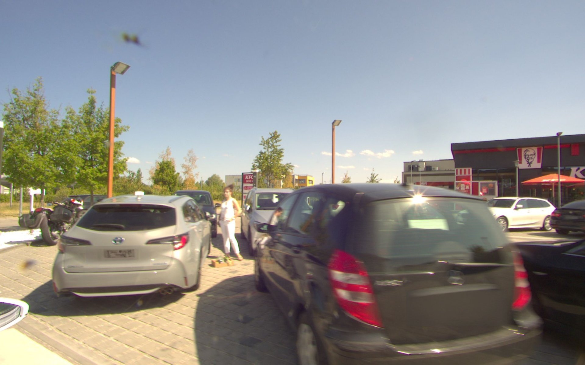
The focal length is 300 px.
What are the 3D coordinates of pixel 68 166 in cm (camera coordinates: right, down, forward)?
(-757, -69, 1007)

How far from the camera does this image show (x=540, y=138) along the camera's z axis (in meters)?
27.0

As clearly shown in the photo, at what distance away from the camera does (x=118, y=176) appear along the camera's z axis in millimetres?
12083

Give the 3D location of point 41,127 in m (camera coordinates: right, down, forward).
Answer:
(-8.45, -1.95, 10.06)

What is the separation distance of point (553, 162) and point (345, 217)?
34.9 m

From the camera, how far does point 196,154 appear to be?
52.2 m

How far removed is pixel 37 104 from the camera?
9898 mm

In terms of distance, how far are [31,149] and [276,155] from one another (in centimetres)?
1473

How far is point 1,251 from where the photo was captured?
6.70 meters

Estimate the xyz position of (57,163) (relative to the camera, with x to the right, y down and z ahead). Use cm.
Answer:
(-854, -86, 1083)

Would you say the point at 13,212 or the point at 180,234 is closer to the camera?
the point at 180,234

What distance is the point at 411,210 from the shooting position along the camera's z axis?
202 cm

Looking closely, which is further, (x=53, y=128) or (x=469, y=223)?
(x=53, y=128)

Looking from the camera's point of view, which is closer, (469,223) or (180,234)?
(469,223)

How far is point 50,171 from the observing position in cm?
1001

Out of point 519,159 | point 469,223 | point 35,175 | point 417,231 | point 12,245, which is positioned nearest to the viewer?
point 469,223

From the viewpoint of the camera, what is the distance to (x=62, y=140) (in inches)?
399

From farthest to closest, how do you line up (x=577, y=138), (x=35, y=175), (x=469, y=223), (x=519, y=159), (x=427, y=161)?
(x=427, y=161)
(x=519, y=159)
(x=577, y=138)
(x=35, y=175)
(x=469, y=223)

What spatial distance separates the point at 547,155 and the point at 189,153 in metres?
47.8

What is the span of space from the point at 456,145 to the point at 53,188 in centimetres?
3223

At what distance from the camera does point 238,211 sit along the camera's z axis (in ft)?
22.5

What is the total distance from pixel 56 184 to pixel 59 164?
0.68m

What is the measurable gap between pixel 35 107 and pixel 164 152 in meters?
41.7
